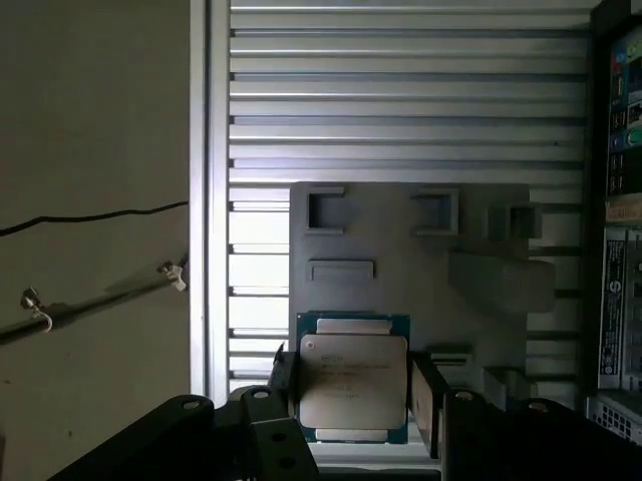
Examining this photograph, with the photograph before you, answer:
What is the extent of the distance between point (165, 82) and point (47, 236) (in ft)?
1.935

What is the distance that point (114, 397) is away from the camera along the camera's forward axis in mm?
1225

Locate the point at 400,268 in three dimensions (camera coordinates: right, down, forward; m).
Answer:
(0.071, 0.021, 0.360)

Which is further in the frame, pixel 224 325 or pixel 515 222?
pixel 224 325

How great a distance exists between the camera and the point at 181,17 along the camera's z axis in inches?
46.33

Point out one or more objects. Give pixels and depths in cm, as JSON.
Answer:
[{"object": "cpu", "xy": [353, 371], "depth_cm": 15.6}, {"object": "grey tray", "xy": [401, 290], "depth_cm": 36.1}]

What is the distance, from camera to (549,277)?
219 millimetres

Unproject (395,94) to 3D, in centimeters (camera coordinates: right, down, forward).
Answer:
(6.7, -13.8, 36.2)

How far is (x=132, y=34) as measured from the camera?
3.874 ft

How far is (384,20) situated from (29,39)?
1.317 meters

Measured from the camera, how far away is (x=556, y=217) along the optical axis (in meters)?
0.363

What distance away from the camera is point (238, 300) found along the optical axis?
14.60 inches

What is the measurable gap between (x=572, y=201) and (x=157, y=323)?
1.151m

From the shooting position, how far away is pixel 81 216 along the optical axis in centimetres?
119.2

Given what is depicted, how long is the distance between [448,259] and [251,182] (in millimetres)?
194

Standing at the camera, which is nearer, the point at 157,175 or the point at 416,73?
the point at 416,73

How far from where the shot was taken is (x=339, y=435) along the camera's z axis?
0.158m

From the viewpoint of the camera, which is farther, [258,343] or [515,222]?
[258,343]
